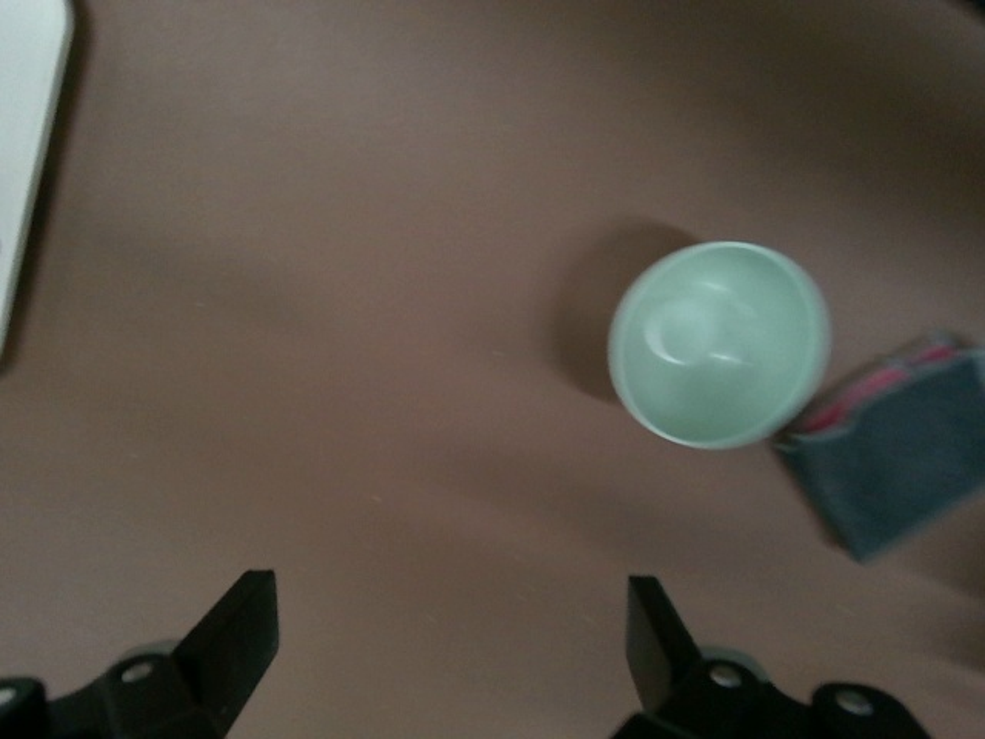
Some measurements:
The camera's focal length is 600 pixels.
Question: From the wrist camera view, how far is the bowl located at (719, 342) from the fingertips (cm)?
Answer: about 27.0 cm

Question: gripper to the white plate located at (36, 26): go left or go right?
Answer: left

Question: tcp to the white plate along the approach axis, how far
In cm, please.
Answer: about 19.8 cm

Question: quick one: wrist camera frame, up or down for the fingers to point at the white plate
Answer: up

